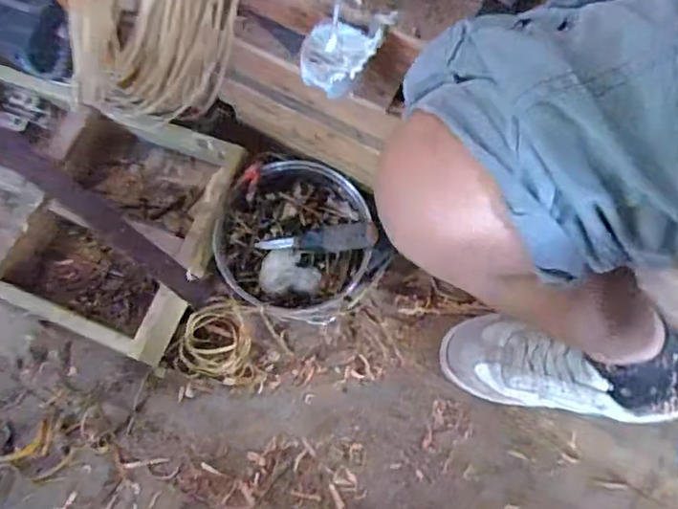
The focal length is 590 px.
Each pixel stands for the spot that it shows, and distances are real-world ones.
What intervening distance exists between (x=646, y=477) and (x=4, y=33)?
0.90 meters

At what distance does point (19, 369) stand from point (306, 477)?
0.35 metres

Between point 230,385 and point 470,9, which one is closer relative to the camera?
point 470,9

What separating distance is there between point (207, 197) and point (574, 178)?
1.356 ft

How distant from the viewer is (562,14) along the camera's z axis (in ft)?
1.18

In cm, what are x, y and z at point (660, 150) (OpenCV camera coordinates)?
(17.0, -5.5, 31.5)

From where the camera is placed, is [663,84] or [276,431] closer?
[663,84]

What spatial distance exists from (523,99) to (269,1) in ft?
0.92

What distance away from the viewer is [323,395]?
2.182ft

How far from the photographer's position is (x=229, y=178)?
645mm

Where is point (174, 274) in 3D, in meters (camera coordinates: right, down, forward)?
(-0.165, 0.020, 0.596)

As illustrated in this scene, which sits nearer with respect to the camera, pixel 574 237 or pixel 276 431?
pixel 574 237

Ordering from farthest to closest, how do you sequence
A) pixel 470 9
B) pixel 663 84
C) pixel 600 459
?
1. pixel 600 459
2. pixel 470 9
3. pixel 663 84

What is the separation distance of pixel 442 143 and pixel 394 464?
1.401 feet

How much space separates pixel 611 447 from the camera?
2.117 ft

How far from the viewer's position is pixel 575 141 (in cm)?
31.3

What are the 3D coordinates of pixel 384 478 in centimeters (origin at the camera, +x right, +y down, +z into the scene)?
(5.0, 24.3, 64.3)

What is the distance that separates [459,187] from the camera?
1.089 ft

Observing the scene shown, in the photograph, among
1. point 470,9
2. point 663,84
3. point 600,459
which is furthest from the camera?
point 600,459

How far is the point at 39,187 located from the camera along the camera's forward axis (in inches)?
25.86

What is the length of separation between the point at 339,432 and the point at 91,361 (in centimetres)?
29.1

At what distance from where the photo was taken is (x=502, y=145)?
0.32m

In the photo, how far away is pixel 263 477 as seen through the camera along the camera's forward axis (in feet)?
2.09
